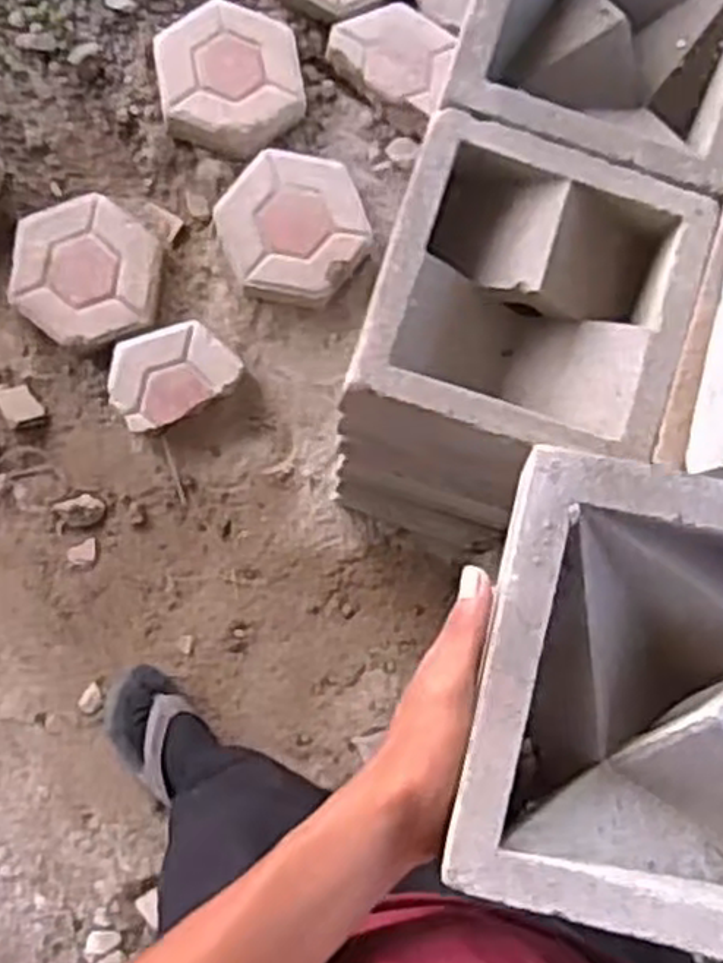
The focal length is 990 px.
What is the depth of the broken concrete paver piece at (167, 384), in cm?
138.7
